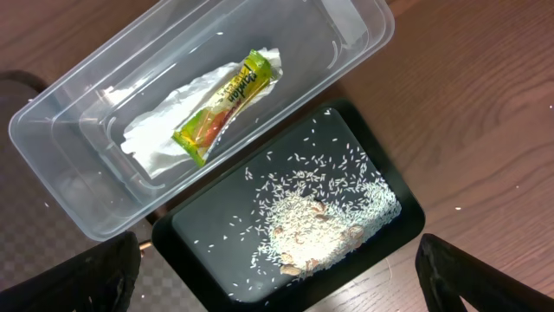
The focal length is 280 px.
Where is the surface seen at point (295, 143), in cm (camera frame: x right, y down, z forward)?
(2.6, -1.4, 34.2)

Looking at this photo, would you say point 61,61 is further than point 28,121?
Yes

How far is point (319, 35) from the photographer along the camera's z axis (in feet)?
1.060

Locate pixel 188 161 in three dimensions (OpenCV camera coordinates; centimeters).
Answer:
(-10.2, 0.8, 33.4)

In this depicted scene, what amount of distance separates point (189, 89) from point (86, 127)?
5.14 inches

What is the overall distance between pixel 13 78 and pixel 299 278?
421 mm

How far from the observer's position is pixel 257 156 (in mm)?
344

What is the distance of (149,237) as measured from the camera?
35.4 cm

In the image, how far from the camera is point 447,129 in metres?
0.344

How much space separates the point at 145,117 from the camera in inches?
12.23

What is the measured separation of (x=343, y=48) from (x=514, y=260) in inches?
14.07

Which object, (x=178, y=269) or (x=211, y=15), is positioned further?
(x=178, y=269)

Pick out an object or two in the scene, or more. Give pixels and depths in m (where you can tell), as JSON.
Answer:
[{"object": "black tray", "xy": [199, 259], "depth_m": 0.358}, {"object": "clear tub", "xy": [347, 35]}, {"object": "white paper", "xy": [152, 142], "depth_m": 0.315}, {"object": "snack wrapper", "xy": [223, 103], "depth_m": 0.304}, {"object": "rice", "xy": [316, 230], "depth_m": 0.355}]

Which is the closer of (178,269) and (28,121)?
(28,121)

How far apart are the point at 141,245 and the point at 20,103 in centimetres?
22.1

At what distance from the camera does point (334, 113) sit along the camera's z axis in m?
0.339

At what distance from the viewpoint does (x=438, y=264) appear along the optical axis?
0.083m

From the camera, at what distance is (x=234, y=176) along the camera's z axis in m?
0.346
